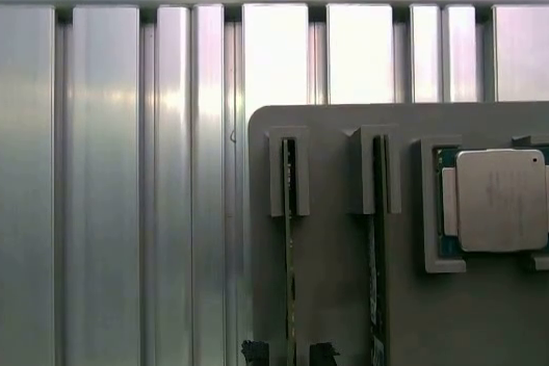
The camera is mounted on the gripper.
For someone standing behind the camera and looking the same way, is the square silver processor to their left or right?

right

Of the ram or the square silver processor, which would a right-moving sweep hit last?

the square silver processor

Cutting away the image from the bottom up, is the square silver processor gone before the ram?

no

